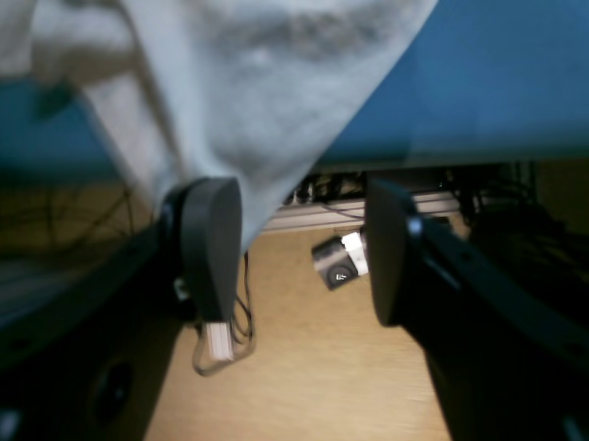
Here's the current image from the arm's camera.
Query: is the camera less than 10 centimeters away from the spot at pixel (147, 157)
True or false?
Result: False
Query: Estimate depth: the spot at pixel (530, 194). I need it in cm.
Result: 79.5 centimeters
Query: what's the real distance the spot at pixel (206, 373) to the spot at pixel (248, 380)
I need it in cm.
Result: 13.5 centimeters
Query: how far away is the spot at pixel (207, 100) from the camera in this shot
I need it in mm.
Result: 189 millimeters
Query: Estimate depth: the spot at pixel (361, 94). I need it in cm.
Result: 18.6 centimeters
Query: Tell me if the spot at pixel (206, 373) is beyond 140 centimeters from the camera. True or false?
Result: False
